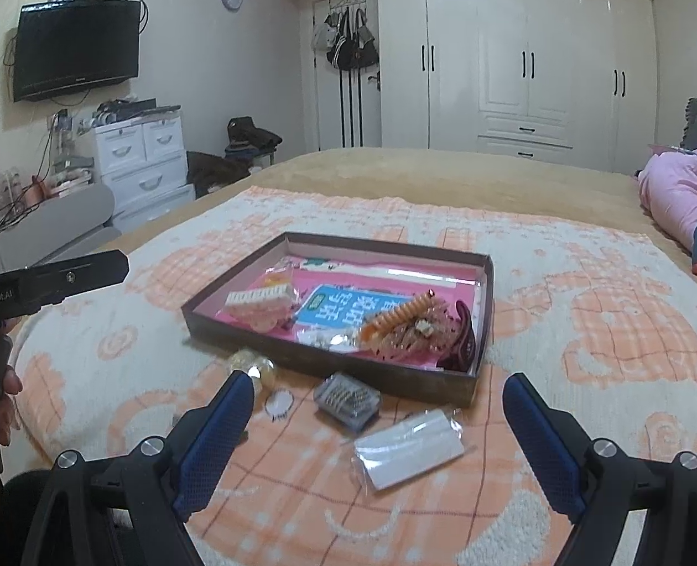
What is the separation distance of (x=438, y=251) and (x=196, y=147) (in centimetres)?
224.8

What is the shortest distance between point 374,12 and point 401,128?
1356 mm

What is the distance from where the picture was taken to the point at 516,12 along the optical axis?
5.814ft

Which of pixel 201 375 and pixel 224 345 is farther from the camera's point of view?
pixel 224 345

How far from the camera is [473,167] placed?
1.222 metres

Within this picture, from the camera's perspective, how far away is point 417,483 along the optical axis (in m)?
0.193

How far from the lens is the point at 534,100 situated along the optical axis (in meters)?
2.084

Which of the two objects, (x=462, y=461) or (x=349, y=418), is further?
(x=349, y=418)

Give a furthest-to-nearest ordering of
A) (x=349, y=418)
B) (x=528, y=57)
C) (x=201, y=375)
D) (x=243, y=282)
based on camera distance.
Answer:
(x=528, y=57) → (x=243, y=282) → (x=201, y=375) → (x=349, y=418)

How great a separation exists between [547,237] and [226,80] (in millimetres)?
2585

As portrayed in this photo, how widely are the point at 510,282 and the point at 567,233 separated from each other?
0.289 metres

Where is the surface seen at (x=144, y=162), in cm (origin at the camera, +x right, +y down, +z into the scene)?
(-102.0, -58.9, 138.6)

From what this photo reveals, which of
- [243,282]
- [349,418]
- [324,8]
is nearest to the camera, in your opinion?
[349,418]

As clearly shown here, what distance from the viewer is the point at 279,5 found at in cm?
243.9

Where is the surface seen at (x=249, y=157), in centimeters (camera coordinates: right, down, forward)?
(-73.6, -91.1, 228.7)

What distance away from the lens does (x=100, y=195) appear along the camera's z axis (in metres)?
1.123

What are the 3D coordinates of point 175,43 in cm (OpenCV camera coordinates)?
(-118.6, -156.9, 160.8)

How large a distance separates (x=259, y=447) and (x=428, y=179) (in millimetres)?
947

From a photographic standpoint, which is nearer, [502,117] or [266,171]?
[266,171]

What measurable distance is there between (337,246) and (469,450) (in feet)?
1.140

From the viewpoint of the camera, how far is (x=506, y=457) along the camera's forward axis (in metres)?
0.199

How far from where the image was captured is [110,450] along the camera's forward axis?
0.699 ft

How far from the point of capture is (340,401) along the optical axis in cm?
24.9
